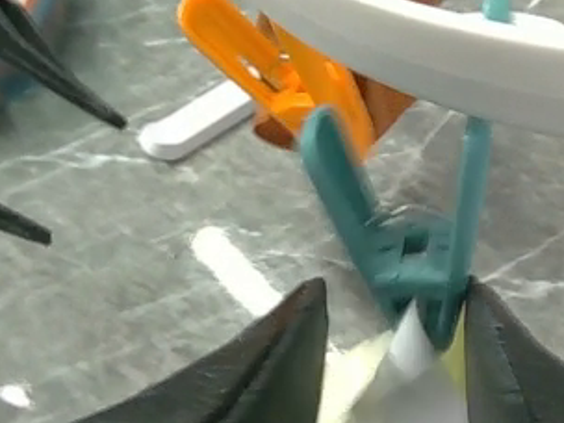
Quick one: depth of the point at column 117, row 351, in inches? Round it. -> roughly 22 inches
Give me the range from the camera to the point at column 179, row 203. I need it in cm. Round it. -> roughly 62 centimetres
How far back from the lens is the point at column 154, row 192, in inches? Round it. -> roughly 25 inches
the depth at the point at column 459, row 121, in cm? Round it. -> roughly 60 centimetres
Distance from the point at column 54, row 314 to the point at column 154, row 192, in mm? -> roughly 121 millimetres
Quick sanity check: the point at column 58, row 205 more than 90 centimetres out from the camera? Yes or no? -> no
